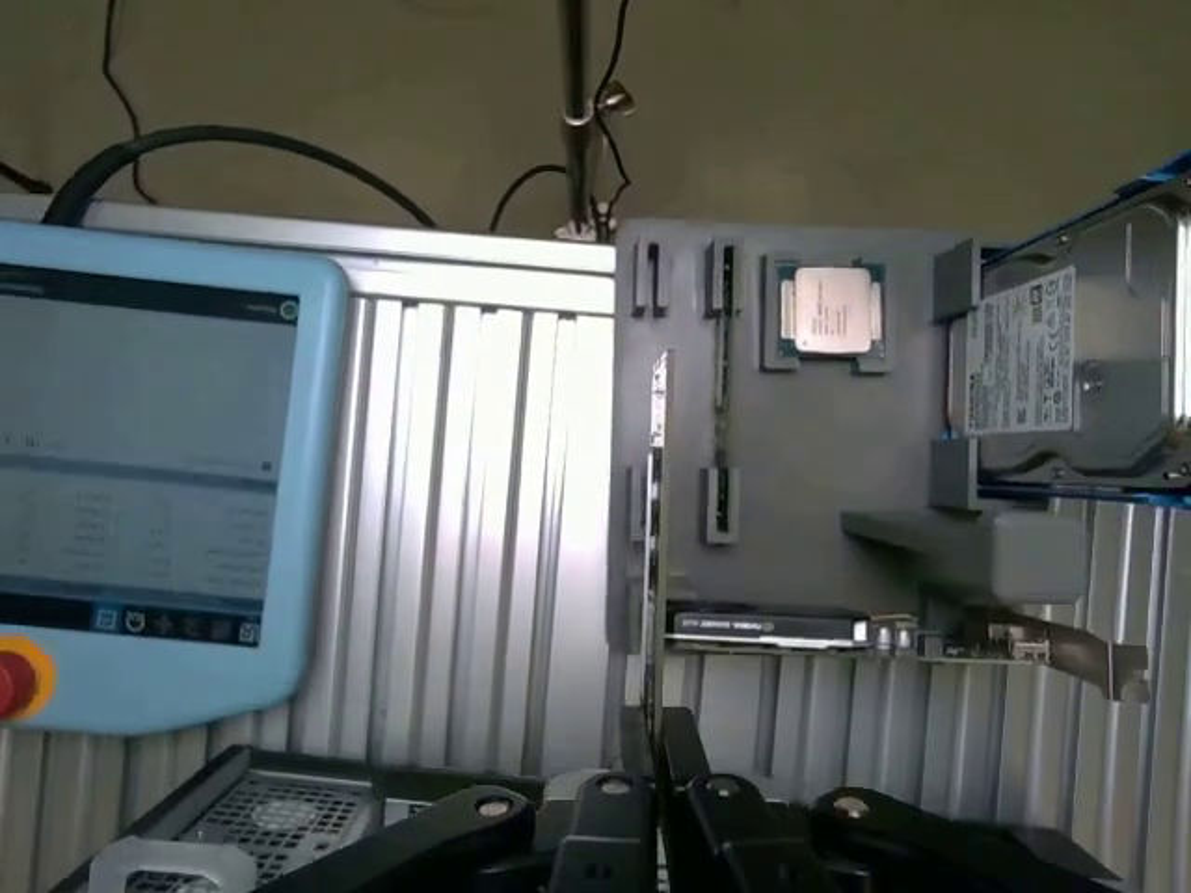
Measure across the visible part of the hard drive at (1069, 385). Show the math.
Real span ≈ 10.5 cm
Opposite edges: (1069, 222), (1069, 493)
Span in pixels = 493 − 222 = 271 px
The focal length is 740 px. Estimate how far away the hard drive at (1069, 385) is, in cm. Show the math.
Distance = focal length × real span / span in pixels = 740 × 10.5 / 271 = 28.7 cm
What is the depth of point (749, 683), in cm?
37.6
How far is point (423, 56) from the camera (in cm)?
123.6
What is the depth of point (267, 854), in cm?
29.2
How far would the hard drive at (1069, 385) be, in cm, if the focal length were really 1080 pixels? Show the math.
Distance = focal length × real span / span in pixels = 1080 × 10.5 / 271 = 41.8 cm
